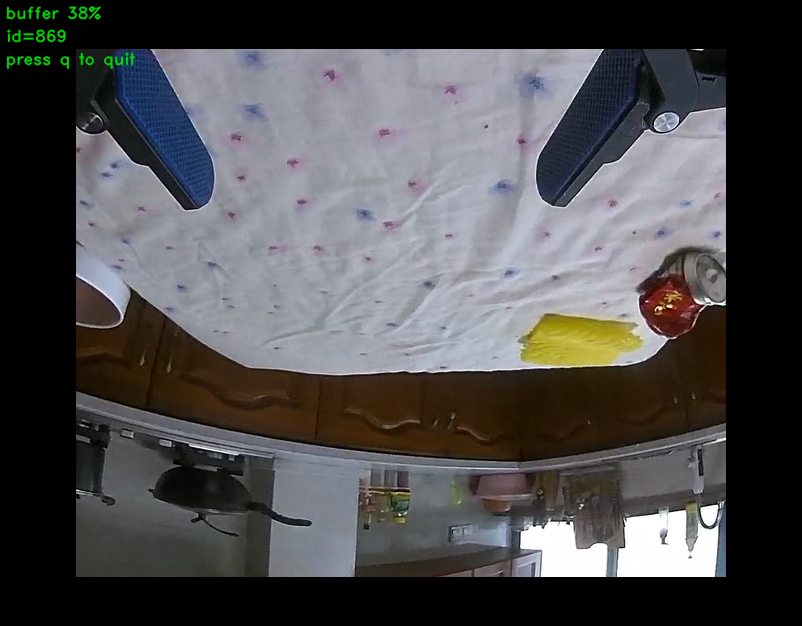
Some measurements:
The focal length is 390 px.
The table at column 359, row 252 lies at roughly 30.7 cm from the camera.
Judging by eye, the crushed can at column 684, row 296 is 27.3 cm from the camera.
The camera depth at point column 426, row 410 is 122.8 cm.
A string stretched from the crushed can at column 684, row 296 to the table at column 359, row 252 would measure 27.8 cm.
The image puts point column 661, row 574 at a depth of 125.0 cm.
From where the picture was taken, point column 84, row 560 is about 79.5 cm away.
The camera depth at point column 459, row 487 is 162.2 cm.
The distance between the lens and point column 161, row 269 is 32.6 cm.
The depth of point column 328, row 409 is 102.8 cm.
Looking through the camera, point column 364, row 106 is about 18.2 cm away.
